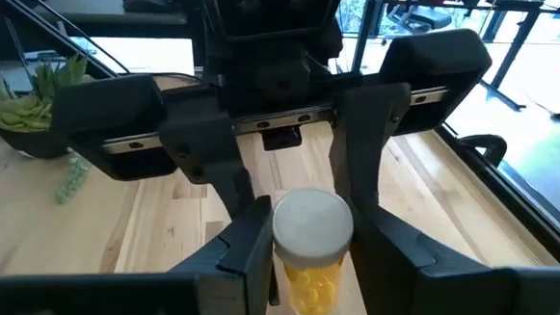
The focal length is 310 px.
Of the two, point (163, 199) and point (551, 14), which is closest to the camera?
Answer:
point (163, 199)
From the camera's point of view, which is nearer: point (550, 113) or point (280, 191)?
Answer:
point (280, 191)
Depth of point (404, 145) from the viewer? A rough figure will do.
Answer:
53 cm
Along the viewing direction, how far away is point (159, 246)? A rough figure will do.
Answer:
34 cm
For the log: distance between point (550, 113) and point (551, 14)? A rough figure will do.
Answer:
80 cm
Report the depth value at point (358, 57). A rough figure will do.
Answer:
250 cm
